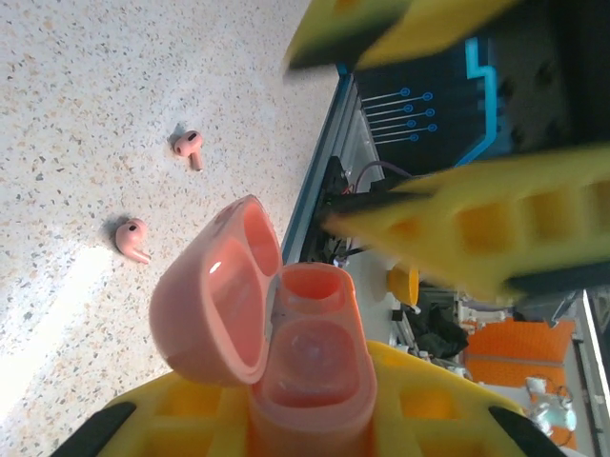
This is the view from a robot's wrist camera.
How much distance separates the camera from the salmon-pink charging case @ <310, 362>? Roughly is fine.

~0.07 m

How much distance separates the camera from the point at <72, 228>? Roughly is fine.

~0.21 m

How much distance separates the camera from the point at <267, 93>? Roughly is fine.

~0.41 m

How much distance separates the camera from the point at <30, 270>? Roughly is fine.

~0.19 m

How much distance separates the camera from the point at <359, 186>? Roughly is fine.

~0.70 m

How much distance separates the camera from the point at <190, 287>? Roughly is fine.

~0.05 m

